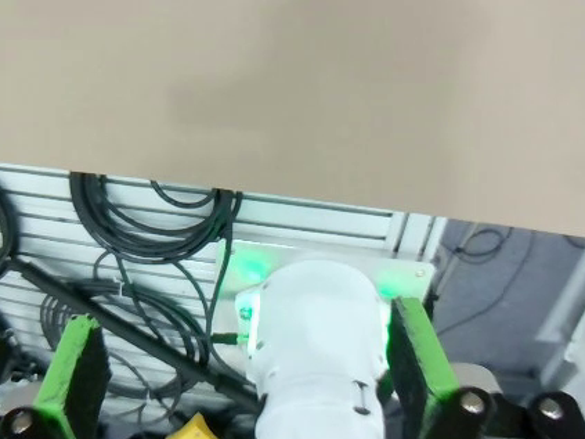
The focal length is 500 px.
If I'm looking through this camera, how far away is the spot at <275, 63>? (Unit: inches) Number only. 11.5
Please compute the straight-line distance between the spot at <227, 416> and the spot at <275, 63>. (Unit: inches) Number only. 22.7
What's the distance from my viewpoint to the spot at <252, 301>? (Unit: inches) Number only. 21.8
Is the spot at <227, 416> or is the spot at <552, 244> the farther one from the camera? spot at <552, 244>
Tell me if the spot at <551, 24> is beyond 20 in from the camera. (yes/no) No.
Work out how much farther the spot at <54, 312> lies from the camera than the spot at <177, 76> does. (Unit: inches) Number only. 12.1
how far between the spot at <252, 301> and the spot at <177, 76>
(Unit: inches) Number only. 12.4
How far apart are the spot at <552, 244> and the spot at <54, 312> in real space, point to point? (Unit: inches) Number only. 56.1
